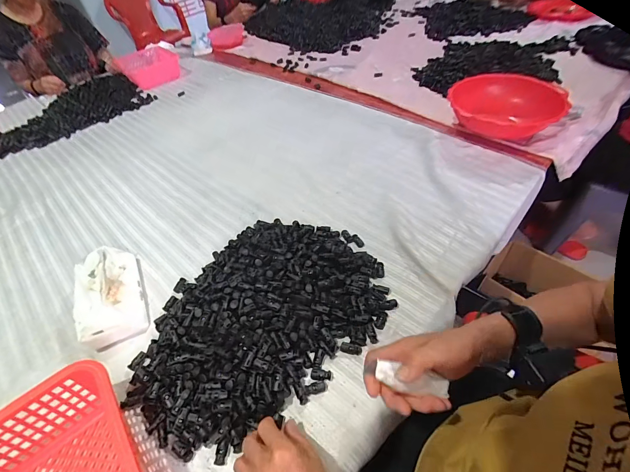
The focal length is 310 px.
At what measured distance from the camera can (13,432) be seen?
36.5 centimetres

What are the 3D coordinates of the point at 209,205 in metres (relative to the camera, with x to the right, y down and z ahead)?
(-0.227, -0.065, 0.672)

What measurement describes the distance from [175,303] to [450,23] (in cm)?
149.1

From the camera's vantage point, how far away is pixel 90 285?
18.62 inches

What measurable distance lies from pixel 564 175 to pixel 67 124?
4.539 feet

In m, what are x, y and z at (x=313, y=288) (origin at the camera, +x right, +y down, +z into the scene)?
(-0.002, 0.079, 0.468)

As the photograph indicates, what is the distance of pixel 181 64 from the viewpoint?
1260 millimetres

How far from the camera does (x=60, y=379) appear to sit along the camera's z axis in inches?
14.81

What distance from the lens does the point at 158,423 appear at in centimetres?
39.5

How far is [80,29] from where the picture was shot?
1.300 metres

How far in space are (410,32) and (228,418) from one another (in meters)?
1.583

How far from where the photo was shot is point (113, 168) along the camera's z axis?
2.681 ft

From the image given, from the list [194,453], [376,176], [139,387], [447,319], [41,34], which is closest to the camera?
[194,453]

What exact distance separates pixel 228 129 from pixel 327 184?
368 mm

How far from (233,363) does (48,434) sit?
0.241m

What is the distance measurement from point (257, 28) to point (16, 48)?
96.1cm

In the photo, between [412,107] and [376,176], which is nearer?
[376,176]

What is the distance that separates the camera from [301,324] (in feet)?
1.428

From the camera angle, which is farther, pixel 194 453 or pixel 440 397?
pixel 194 453

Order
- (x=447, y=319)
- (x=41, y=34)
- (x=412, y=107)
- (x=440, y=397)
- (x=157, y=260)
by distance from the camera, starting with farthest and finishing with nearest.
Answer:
(x=41, y=34) > (x=412, y=107) > (x=157, y=260) > (x=447, y=319) > (x=440, y=397)

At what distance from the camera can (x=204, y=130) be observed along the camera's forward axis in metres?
0.861

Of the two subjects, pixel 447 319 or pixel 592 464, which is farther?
pixel 447 319

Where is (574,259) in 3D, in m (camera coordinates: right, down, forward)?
(0.884, 0.080, 1.066)
